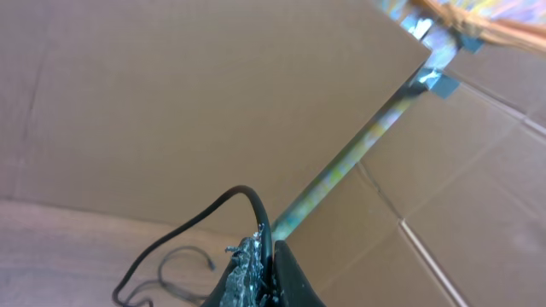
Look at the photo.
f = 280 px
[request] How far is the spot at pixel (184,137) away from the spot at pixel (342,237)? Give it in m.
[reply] 0.497
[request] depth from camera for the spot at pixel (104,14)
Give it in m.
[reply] 0.453
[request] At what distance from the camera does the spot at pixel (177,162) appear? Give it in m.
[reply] 0.678
